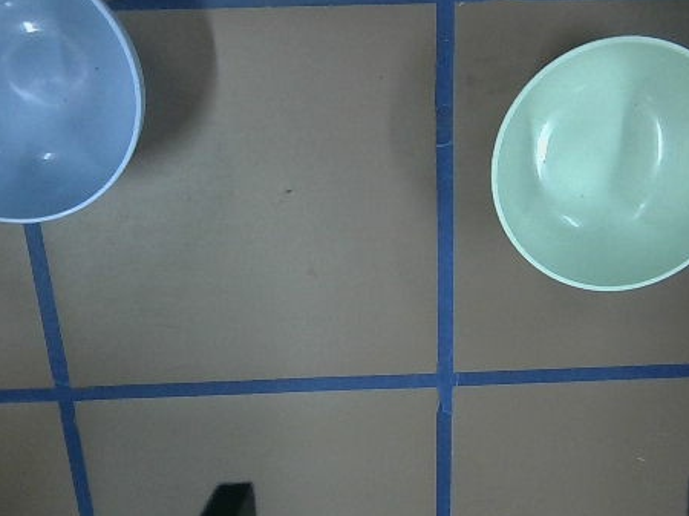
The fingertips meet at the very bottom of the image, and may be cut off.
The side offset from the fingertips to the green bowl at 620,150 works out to 10.9 centimeters to the right.
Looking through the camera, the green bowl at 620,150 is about 42.1 centimeters away.
